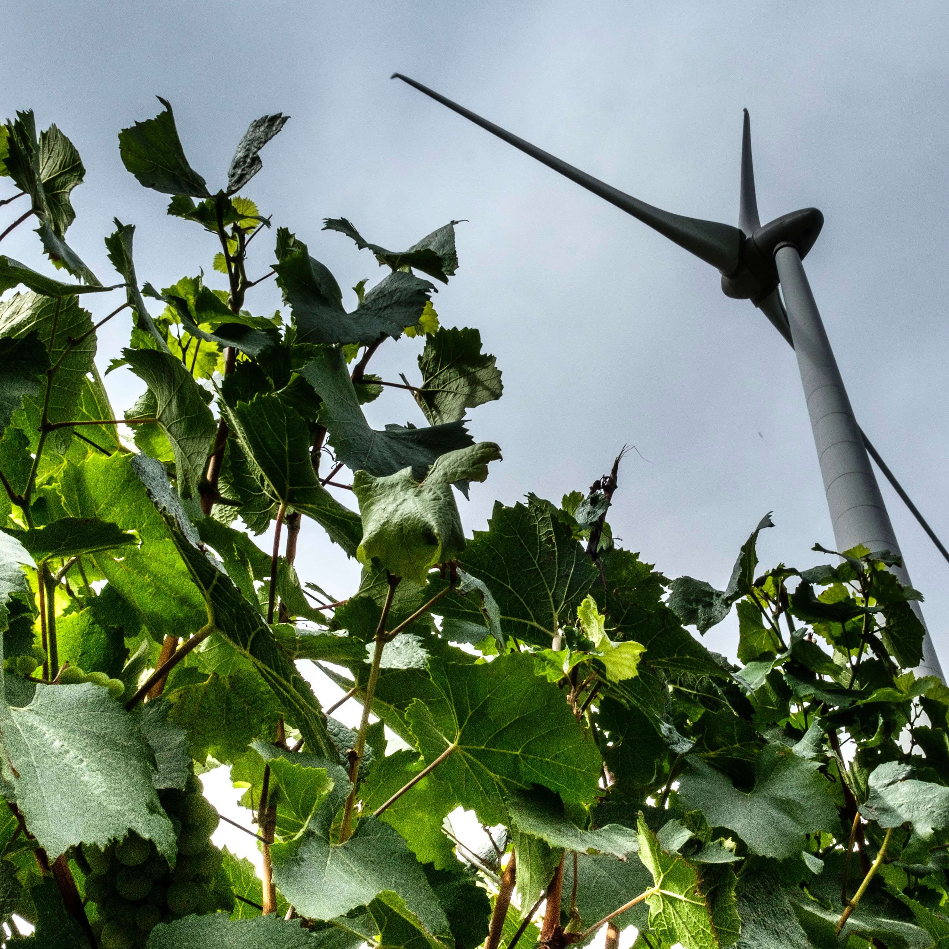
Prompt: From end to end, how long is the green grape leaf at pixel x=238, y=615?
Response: The physical length of the green grape leaf at pixel x=238, y=615 comes to roughly 15.0 cm.

